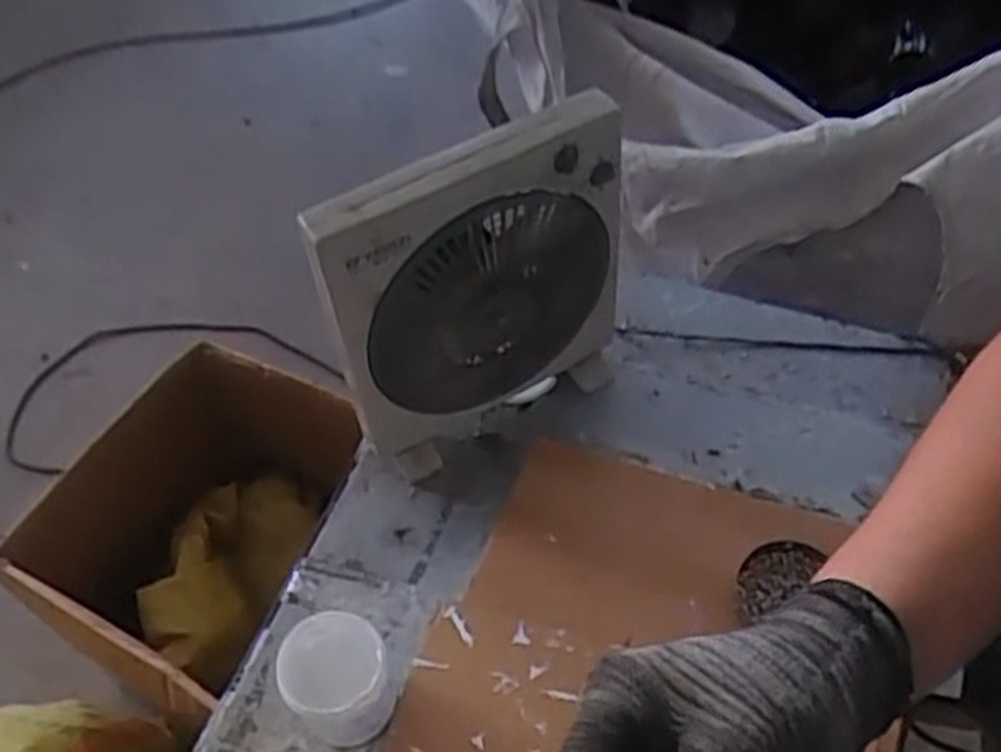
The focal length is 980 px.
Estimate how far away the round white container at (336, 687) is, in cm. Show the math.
Edge pixels: (336, 610), (336, 748)
True size ≈ 12.5 cm
Apparent size = 748 - 610 = 138 px
Depth = focal length · true size / apparent size = 980 · 12.5 / 138 = 88.8 cm
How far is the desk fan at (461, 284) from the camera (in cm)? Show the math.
Edge pixels: (315, 280), (621, 151)
True size ≈ 33.1 cm
Apparent size = √((621 - 315)² + (280 - 151)²) = 332 px
Depth = focal length · true size / apparent size = 980 · 33.1 / 332 = 97.7 cm
